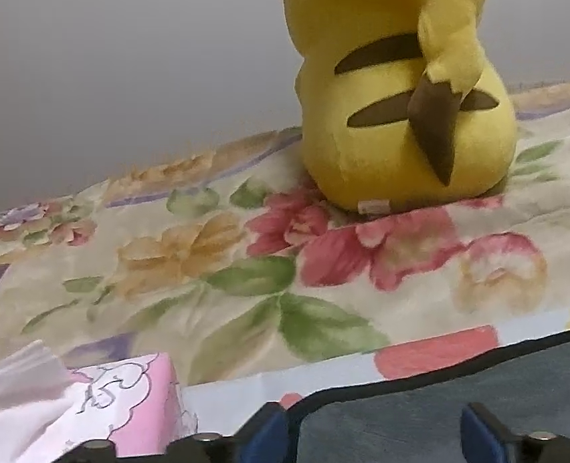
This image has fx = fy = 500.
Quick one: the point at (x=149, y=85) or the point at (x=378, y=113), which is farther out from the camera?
The point at (x=149, y=85).
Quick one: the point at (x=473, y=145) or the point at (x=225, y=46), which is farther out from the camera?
The point at (x=225, y=46).
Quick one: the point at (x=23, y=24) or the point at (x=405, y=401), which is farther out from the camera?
The point at (x=23, y=24).
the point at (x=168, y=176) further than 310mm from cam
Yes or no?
Yes.
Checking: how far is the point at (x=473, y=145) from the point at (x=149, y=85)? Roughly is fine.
1171mm.
